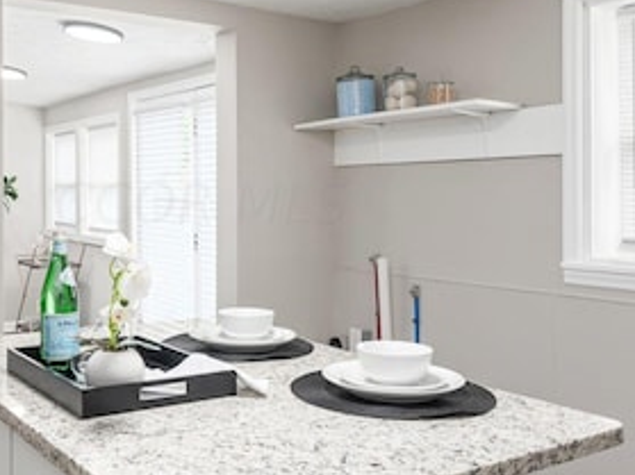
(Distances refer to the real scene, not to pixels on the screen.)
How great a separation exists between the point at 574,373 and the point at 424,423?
1.89 m

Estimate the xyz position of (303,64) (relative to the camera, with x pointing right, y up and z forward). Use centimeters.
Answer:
(-8, 90, 386)

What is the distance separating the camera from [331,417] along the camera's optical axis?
1339mm

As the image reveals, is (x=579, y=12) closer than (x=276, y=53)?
Yes

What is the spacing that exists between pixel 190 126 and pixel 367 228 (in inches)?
73.2

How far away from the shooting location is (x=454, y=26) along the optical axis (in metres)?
3.41

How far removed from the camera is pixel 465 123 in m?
3.33

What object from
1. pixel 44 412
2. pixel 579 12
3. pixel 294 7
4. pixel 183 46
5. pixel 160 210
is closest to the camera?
pixel 44 412

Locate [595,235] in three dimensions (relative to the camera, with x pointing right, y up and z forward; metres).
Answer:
(1.03, 0.02, 3.01)

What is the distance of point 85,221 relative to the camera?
6.49 meters

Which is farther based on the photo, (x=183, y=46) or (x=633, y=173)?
(x=183, y=46)

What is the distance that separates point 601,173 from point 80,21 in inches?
103

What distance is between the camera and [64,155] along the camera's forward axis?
22.4 ft

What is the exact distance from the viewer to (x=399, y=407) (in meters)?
1.39

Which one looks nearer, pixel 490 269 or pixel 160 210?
pixel 490 269

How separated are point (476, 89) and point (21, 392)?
8.14 ft

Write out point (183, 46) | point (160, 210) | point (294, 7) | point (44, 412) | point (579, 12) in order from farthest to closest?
1. point (160, 210)
2. point (183, 46)
3. point (294, 7)
4. point (579, 12)
5. point (44, 412)

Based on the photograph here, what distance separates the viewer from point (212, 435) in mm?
1214

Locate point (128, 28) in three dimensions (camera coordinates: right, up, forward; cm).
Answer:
(-107, 118, 401)

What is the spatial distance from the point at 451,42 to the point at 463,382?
2.26m

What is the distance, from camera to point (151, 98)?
5440 millimetres

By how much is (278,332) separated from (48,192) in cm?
592

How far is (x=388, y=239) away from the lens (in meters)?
3.71
